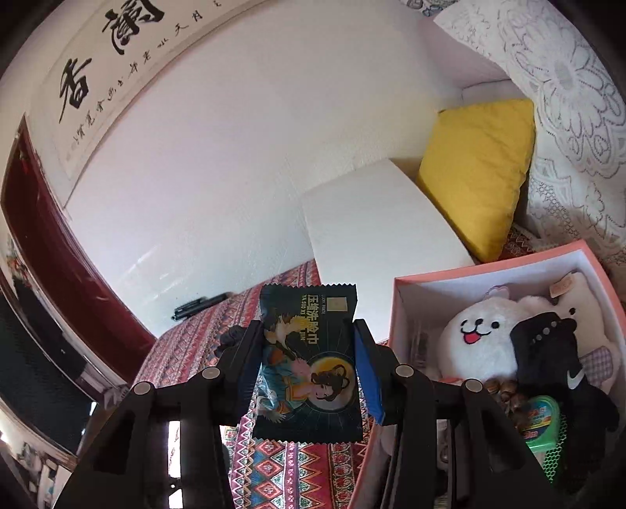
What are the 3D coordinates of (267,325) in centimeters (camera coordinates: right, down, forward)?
(-2.0, 2.0, 10.5)

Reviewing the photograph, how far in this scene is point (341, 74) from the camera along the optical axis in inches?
23.10

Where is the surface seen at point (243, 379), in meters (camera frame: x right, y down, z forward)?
(-0.021, 0.030, 0.072)

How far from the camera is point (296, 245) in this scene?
0.813 m

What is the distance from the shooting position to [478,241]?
1.515 ft

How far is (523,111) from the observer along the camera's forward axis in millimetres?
340

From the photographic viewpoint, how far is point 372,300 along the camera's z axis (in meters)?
0.472

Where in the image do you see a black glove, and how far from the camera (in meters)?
(547, 352), 0.170 meters

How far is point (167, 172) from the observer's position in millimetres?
692

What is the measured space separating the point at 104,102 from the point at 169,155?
31.8 centimetres

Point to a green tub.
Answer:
(542, 419)

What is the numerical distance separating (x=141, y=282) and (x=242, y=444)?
2.450ft

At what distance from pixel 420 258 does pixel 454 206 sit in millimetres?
151

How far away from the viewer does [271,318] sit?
0.347 feet

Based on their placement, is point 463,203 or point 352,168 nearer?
point 463,203

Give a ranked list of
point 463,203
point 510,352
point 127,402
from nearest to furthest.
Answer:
point 127,402 < point 510,352 < point 463,203

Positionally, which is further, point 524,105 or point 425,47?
point 425,47

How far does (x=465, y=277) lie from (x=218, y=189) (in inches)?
26.08

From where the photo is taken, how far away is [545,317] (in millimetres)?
189

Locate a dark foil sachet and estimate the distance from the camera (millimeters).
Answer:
(308,360), 98 millimeters

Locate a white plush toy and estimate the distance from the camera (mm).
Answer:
[481,337], 236 mm

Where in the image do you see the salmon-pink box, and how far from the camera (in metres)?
(485, 270), 0.291 metres
